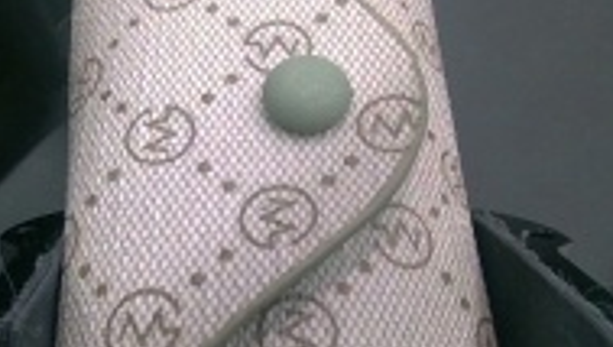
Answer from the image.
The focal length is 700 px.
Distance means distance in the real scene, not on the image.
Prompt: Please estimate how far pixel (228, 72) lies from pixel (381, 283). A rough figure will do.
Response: around 3 centimetres

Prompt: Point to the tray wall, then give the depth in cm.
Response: not visible

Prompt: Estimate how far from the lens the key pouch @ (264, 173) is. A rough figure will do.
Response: around 8 centimetres

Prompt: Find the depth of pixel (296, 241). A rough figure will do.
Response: around 7 centimetres

